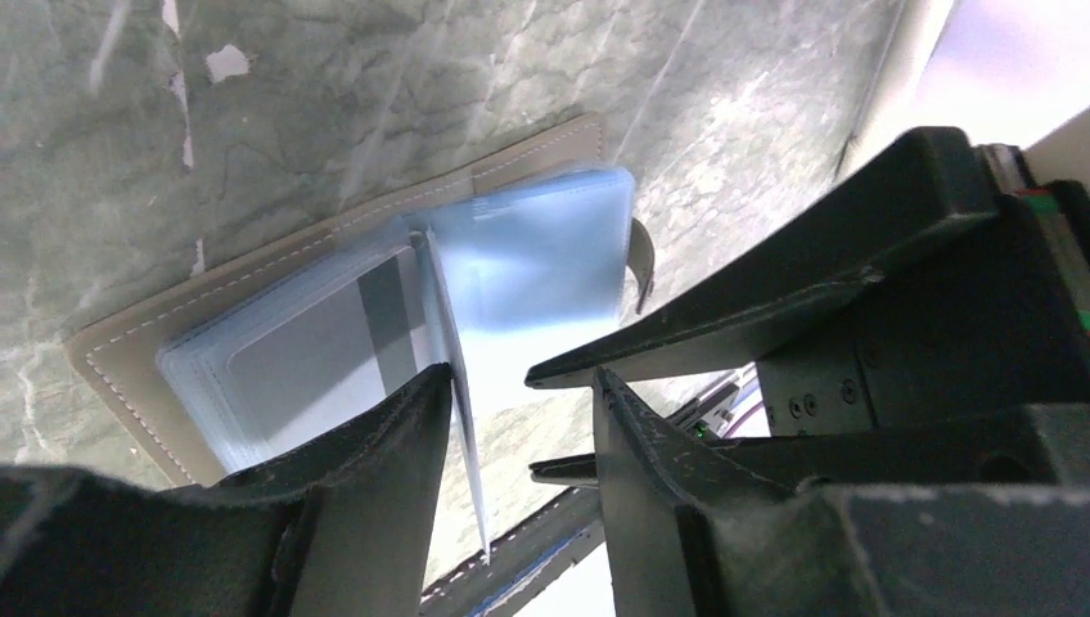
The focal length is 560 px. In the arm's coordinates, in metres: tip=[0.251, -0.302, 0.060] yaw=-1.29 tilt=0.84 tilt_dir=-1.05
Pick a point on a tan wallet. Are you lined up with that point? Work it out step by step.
Tan wallet: pixel (115, 347)
Where the gripper would land if lowered straight down: (423, 307)
Offset right in the picture ≈ -0.071 m
Offset up in the picture ≈ 0.028 m (measured in the arm's xy plane; from this camera angle, the point appears below the landing spot)
Picture right, in the arm's axes = (cos(yaw), sin(yaw)) = (cos(-1.29), sin(-1.29)) = (0.277, -0.961)
Picture up, in the arm's axes = (-sin(yaw), cos(yaw)) = (0.961, 0.277)
Move = offset right × picture right + offset up × picture up = -0.071 × (0.277, -0.961) + 0.028 × (0.961, 0.277) = (0.007, 0.076) m
Target = tip + move = (0.251, -0.302) + (0.007, 0.076) = (0.258, -0.226) m
Length of the move = √(0.007² + 0.076²) = 0.076 m
Lined up (within 0.02 m)? 0.076 ≥ 0.02, so no
